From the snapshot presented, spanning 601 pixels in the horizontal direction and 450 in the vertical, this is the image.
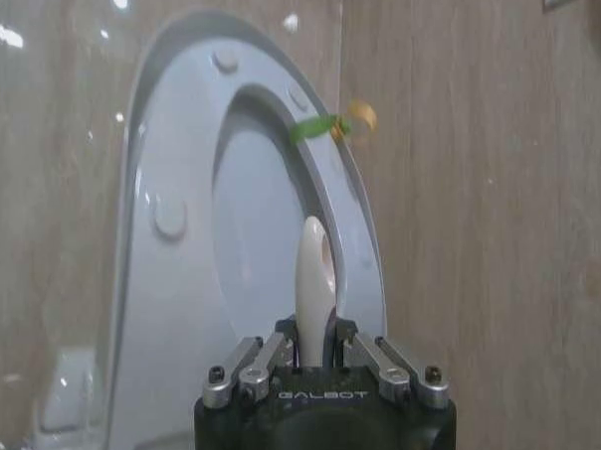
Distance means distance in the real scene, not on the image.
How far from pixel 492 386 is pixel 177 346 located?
0.643 meters

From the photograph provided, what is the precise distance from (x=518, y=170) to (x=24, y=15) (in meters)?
0.944

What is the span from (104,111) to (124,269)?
0.422 meters

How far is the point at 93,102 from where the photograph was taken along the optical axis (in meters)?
0.594

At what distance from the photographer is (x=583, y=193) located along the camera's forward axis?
1.913 feet

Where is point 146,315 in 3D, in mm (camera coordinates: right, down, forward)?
(-140, 62, 291)

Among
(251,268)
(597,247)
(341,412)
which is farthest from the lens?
(597,247)

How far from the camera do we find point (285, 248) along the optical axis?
0.501 meters

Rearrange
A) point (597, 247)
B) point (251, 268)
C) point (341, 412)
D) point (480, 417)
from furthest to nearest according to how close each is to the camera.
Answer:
point (480, 417) > point (597, 247) > point (251, 268) > point (341, 412)

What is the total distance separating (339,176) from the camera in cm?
55.1

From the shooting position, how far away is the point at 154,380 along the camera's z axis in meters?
0.298

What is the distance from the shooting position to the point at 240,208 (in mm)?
464

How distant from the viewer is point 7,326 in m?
0.493

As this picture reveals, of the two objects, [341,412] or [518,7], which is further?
[518,7]

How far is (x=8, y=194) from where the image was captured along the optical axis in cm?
50.0

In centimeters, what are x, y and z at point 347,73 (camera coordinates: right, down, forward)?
(15.7, -38.4, 108.4)

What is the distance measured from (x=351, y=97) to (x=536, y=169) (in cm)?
56.8

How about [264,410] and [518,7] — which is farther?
[518,7]

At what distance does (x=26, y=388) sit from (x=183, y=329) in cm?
39.2

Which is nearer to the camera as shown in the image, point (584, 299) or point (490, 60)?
point (584, 299)

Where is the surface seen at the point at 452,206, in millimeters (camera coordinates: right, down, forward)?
(361, -34, 765)

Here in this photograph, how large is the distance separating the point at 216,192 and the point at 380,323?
29.0 cm

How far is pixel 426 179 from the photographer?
0.825 m
